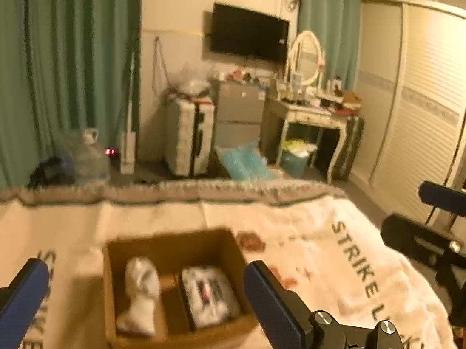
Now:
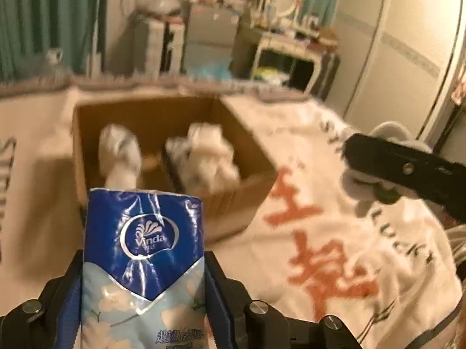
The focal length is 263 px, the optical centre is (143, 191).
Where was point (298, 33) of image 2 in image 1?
[323, 100]
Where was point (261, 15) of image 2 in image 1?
[287, 87]
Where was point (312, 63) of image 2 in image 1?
[337, 130]
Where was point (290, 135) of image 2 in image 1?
[301, 242]
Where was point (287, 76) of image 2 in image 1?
[314, 147]
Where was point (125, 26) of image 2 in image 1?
[158, 105]
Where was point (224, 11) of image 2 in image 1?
[251, 88]
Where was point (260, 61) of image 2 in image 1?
[288, 135]
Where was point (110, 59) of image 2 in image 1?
[144, 138]
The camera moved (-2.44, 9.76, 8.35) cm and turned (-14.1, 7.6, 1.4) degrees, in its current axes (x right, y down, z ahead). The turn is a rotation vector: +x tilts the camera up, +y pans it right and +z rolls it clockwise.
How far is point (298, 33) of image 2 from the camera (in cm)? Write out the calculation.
Same point in image 1: (323, 100)
Lens distortion: too large to triangulate
Depth by eye ≈ 169.3 cm
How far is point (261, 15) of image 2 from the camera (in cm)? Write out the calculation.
Same point in image 1: (287, 87)
Lens distortion: too large to triangulate
Depth by eye ≈ 167.2 cm
